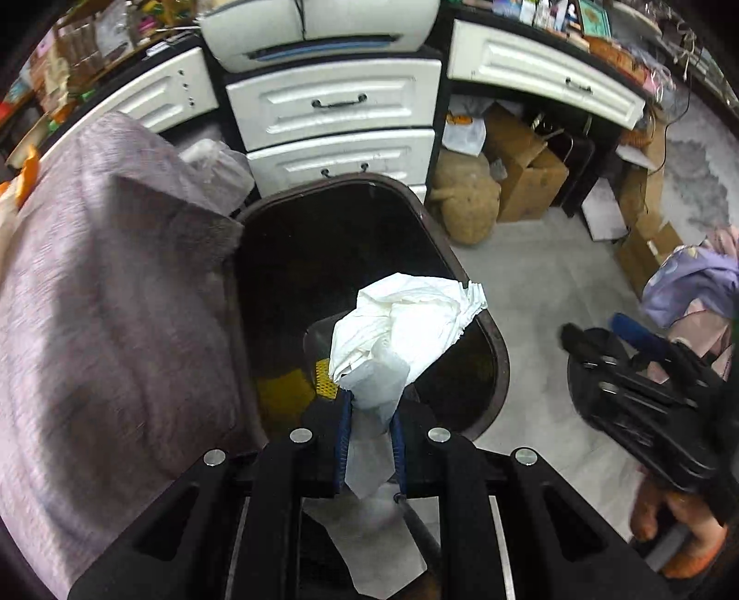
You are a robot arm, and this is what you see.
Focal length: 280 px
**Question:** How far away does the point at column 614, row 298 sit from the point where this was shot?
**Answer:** 83.3 centimeters

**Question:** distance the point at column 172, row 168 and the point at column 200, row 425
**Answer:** 17.2 centimeters

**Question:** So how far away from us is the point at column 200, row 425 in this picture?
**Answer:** 12.8 centimeters

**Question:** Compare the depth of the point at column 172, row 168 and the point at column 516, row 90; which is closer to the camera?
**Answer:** the point at column 172, row 168

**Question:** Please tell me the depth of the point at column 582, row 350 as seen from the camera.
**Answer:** 13.0 centimeters

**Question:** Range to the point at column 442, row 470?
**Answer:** 6.5 centimeters

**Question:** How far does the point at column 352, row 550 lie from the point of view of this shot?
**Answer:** 52.8 centimeters

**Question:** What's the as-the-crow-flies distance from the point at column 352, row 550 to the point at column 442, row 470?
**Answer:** 74.0 centimeters

